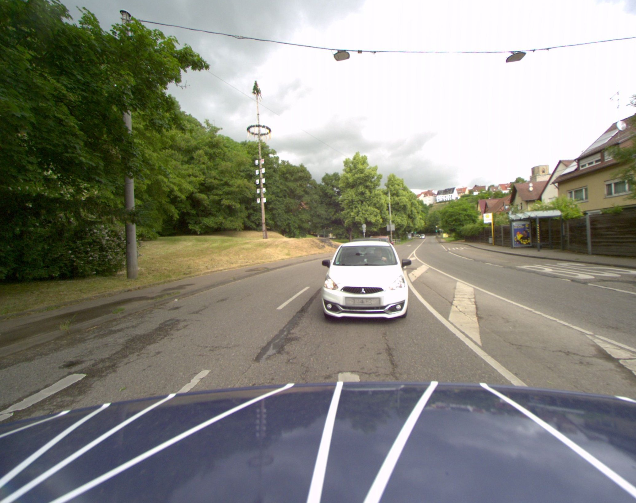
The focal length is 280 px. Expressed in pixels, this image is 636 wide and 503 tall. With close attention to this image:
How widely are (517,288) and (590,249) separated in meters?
9.40

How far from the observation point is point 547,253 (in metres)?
16.3

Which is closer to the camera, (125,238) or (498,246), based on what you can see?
(125,238)

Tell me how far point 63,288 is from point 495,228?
32.8m

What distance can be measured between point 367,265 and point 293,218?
53.3m

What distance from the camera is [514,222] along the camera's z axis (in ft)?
79.9

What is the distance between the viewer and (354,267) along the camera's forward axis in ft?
22.9

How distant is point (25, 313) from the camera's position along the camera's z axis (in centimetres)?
717

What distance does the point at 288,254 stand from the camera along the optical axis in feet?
76.5

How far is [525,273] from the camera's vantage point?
10.8m

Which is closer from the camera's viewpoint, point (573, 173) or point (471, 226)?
point (573, 173)

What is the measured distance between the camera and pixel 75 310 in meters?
7.54

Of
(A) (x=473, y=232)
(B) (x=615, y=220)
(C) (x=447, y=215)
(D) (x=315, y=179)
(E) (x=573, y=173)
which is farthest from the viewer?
(D) (x=315, y=179)

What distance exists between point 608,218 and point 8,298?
22928 millimetres

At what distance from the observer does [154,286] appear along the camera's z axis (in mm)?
10396

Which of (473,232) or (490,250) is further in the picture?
(473,232)

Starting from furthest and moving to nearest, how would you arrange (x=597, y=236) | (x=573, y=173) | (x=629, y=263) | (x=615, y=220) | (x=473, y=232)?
(x=473, y=232), (x=573, y=173), (x=597, y=236), (x=615, y=220), (x=629, y=263)

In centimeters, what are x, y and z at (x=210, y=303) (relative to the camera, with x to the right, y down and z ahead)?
(-294, 143, 807)

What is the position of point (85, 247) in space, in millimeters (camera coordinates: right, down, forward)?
(-8557, -148, 11144)

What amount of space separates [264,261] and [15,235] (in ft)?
40.8

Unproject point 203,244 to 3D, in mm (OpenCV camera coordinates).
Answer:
(-9751, -600, 25022)

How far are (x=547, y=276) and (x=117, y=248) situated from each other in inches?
670

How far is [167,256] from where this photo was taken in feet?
58.6
